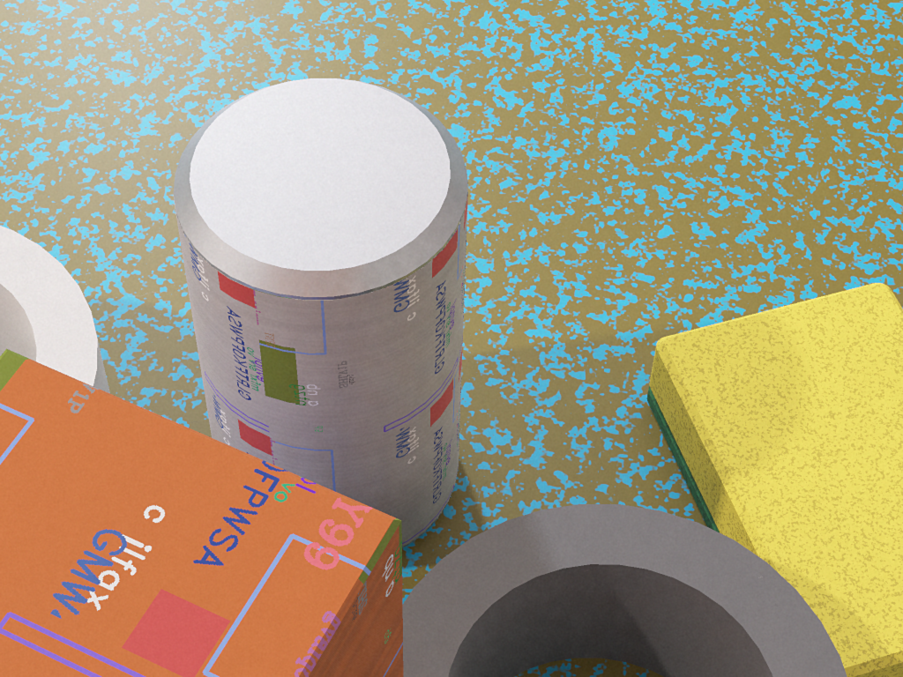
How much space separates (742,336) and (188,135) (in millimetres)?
193

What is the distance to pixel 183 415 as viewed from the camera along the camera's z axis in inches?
20.01

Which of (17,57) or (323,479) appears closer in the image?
(323,479)

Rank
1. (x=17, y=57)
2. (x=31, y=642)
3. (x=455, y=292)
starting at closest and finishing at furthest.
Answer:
(x=31, y=642) < (x=455, y=292) < (x=17, y=57)

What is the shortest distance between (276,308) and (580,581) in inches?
4.09

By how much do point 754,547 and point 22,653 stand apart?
273mm

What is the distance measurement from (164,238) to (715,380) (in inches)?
6.92

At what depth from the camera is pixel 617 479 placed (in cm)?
49.8

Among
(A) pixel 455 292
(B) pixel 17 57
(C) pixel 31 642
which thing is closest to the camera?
(C) pixel 31 642

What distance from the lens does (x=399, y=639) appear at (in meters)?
0.251

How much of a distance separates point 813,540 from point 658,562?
0.167 ft

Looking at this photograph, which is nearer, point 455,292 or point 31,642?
point 31,642

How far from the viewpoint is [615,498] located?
0.494 metres

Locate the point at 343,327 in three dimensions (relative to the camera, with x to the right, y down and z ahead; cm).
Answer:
(-2.4, -0.2, 39.3)

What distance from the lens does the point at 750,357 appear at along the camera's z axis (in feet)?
1.604

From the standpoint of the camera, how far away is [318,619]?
21.8cm

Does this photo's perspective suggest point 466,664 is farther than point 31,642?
Yes

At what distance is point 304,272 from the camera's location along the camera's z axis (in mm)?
383

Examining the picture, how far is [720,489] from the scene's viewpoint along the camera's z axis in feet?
1.542

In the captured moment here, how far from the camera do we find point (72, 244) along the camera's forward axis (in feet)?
1.789

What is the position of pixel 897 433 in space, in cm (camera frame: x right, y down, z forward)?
(11.8, 2.5, 47.5)

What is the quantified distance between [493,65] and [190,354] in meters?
0.150

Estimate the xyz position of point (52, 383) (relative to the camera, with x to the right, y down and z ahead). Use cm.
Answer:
(-5.3, 0.6, 23.9)
